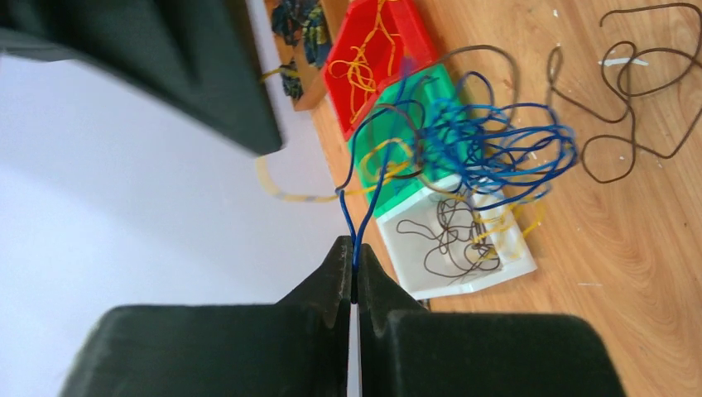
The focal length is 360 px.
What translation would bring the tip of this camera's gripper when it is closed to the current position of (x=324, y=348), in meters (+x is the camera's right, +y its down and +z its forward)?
(-0.004, 0.000, -0.104)

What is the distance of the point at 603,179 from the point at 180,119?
723mm

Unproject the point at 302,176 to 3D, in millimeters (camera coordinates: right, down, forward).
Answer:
(-120, -57, 788)

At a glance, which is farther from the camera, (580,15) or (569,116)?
(569,116)

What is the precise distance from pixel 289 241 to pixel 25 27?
0.64 metres

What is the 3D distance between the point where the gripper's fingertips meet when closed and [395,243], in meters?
0.35

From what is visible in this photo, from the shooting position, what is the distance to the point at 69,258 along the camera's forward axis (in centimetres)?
59.3

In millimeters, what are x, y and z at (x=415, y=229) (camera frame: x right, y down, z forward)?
(84, 39, 513)

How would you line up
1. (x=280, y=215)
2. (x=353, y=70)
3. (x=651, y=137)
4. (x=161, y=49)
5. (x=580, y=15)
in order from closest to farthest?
(x=161, y=49) < (x=651, y=137) < (x=580, y=15) < (x=353, y=70) < (x=280, y=215)

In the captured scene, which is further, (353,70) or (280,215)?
(280,215)

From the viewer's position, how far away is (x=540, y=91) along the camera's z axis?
33.1 centimetres

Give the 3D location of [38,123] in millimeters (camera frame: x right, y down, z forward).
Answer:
(-565, -140, 626)

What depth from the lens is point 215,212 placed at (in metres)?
0.70

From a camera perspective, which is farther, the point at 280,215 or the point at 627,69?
the point at 280,215

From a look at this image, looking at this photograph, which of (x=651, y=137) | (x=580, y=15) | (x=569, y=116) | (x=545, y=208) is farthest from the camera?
(x=545, y=208)

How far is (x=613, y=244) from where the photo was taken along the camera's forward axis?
1.001 ft

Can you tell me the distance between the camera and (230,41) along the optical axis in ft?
0.40

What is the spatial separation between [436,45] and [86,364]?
18.35 inches

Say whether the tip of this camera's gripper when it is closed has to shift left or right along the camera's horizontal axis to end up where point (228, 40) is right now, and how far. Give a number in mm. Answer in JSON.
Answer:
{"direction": "left", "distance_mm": 44}

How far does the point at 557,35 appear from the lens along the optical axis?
304 mm

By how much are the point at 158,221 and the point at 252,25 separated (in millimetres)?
628

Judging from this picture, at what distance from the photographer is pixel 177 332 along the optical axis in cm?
3.3

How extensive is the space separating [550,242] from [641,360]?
0.12 metres

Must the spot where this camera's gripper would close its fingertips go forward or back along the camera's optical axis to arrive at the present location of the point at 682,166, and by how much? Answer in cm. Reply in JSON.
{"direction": "forward", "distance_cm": 10.2}

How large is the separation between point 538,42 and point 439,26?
0.448 ft

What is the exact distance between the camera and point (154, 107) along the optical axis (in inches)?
27.93

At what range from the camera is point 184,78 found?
127mm
